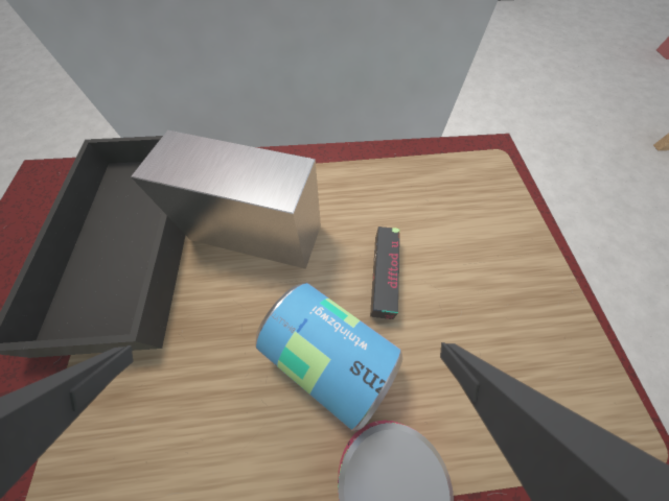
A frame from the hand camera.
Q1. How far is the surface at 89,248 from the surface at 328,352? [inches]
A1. 13

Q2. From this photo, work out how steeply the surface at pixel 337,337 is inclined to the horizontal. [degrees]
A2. 13

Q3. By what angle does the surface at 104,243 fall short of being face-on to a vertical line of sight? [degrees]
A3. 0

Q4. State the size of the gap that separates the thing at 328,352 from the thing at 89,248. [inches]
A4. 4

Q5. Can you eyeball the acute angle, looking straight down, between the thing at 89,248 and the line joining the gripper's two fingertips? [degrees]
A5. 87

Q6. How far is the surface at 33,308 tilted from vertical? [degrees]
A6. 0

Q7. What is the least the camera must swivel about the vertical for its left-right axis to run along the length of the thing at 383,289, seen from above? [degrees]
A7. 83

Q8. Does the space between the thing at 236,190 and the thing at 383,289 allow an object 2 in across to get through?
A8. yes

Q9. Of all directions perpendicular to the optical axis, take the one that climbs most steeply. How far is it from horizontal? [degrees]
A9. 27

